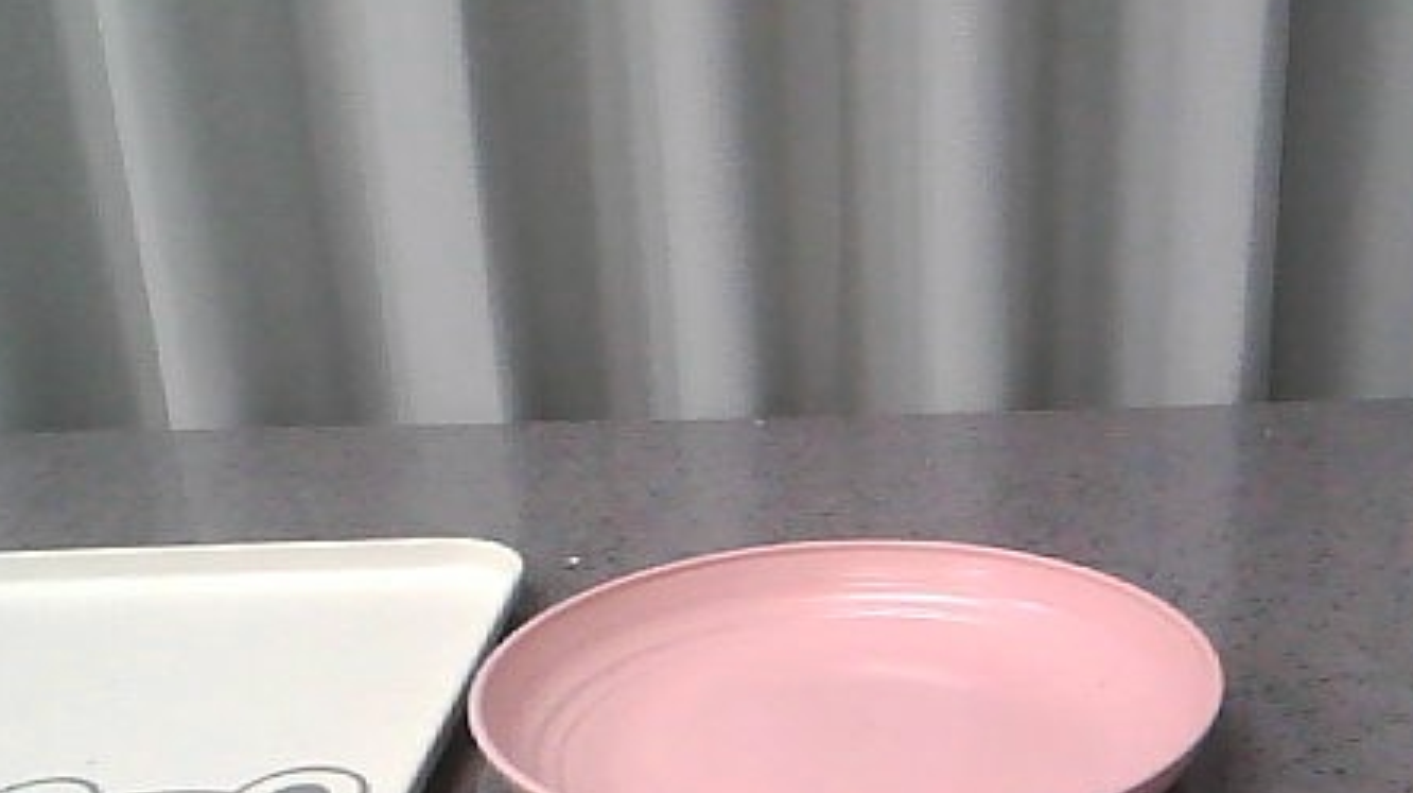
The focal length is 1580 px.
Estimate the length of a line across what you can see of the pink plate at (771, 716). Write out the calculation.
Actual span ≈ 18.3 cm
Opposite edges: (472, 721), (1217, 709)
Span in pixels = √((1217 - 472)² + (721 - 709)²) = 745 px
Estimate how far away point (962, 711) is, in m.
0.437
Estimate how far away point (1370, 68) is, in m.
0.755
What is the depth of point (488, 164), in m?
0.740
